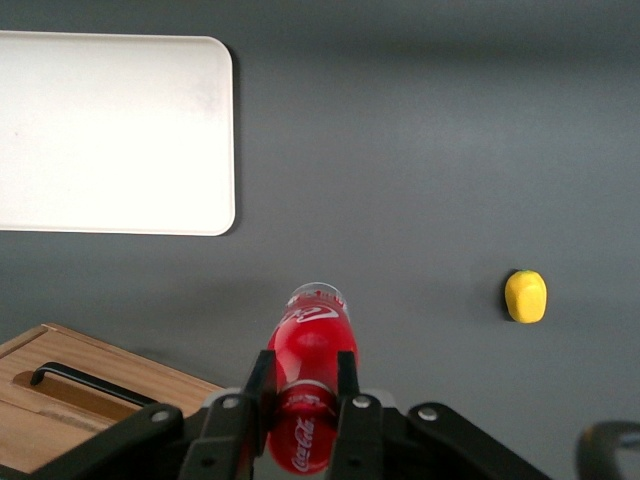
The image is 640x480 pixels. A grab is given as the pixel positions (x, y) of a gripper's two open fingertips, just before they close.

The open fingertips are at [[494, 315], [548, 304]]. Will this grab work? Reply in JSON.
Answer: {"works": true}

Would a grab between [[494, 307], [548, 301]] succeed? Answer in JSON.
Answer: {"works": true}

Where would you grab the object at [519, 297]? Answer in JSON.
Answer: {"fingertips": [[493, 292], [549, 289]]}

